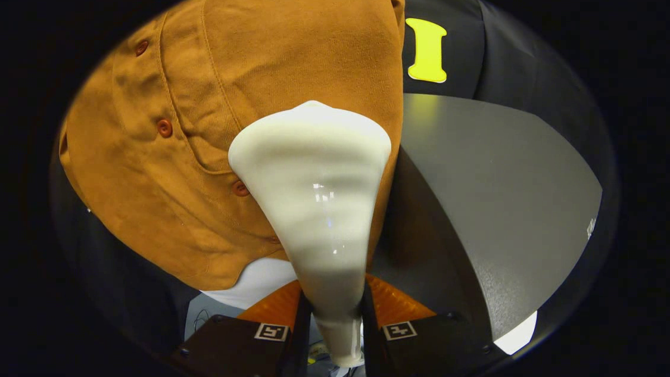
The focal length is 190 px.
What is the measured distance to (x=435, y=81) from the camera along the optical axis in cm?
54.0

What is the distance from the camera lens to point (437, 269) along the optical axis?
12.0cm

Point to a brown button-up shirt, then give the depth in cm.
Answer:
(237, 93), 9.3 cm

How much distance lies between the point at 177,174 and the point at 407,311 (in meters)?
0.186

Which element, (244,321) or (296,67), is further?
(296,67)

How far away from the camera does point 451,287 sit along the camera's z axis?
0.324 ft

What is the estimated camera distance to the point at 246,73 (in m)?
0.086

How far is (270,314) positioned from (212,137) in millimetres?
126

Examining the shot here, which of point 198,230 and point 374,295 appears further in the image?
point 198,230

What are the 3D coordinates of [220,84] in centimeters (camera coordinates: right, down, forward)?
(-6.8, -7.2, 8.6)

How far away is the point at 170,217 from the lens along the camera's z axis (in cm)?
13.7

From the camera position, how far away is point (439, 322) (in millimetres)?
57

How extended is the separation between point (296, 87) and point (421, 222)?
0.462 feet

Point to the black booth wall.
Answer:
(476, 51)

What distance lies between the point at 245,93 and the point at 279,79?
0.073ft

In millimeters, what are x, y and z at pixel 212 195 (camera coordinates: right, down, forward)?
(-94, 5, 129)

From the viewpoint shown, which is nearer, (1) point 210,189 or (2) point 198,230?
(1) point 210,189

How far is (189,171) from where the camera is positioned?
0.114 metres

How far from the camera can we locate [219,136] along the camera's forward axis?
105mm

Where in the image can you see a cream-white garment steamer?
[314,199]
